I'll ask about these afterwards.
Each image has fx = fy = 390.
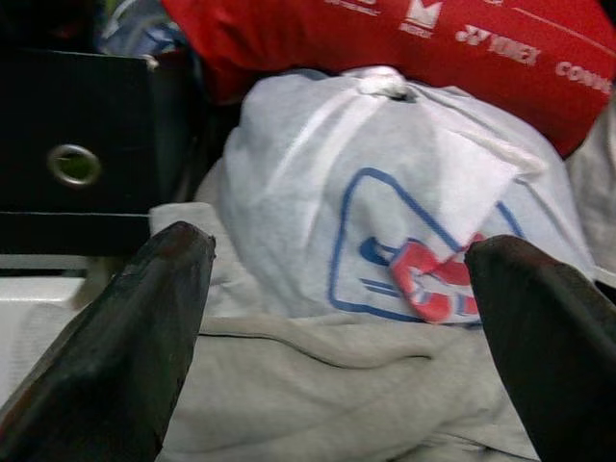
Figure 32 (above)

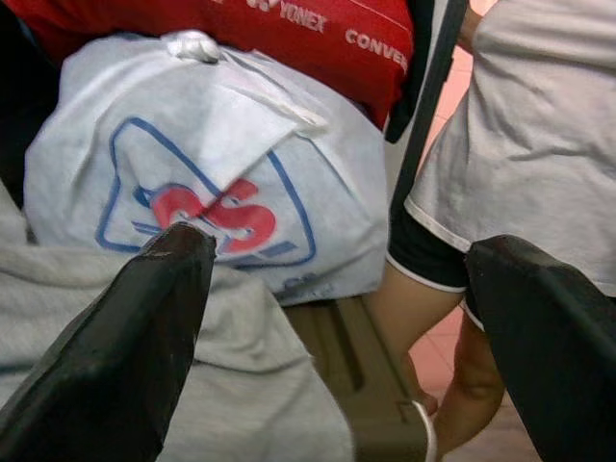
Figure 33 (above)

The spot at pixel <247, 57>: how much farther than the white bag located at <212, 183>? 7.0 cm.
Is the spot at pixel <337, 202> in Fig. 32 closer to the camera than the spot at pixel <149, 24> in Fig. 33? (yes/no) Yes.
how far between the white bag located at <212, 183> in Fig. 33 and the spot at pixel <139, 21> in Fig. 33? 19.0 cm.
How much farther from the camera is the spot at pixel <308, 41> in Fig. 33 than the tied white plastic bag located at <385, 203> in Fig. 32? 11.6 cm.
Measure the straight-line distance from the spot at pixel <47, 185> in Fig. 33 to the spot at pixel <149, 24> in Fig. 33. 17.7 cm.
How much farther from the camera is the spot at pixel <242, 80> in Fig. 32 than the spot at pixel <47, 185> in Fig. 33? 9.9 cm.
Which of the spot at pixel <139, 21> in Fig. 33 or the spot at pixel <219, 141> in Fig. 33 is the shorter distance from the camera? The spot at pixel <219, 141> in Fig. 33.
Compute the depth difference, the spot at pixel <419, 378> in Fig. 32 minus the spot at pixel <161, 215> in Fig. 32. -3.4 cm.
